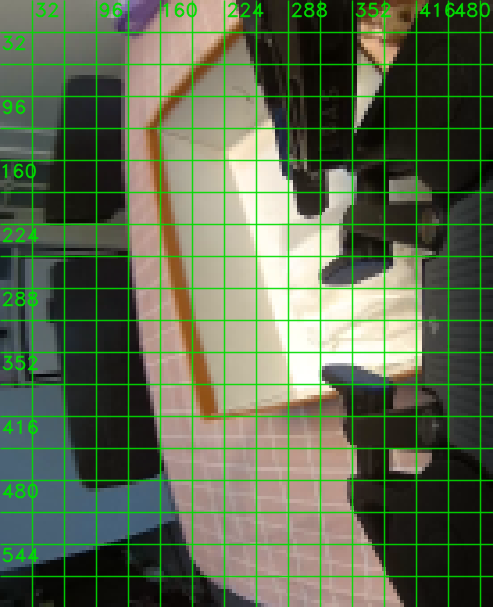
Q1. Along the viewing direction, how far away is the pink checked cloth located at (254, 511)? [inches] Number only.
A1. 13.8

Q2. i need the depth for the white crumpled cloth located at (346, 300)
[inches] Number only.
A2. 10.5

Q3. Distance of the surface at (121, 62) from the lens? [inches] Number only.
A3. 31.3

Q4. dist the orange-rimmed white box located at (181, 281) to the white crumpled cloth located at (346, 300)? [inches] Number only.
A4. 5.2

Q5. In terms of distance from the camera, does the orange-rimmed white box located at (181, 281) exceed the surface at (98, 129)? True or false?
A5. false

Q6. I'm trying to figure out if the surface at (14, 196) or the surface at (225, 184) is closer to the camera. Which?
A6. surface at (225, 184)

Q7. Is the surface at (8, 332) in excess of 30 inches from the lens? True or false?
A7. true

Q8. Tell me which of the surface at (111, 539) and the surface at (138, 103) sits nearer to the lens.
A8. surface at (138, 103)

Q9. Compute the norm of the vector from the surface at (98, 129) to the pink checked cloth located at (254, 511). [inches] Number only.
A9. 31.1

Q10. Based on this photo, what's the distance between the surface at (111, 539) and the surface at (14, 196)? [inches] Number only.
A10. 71.9

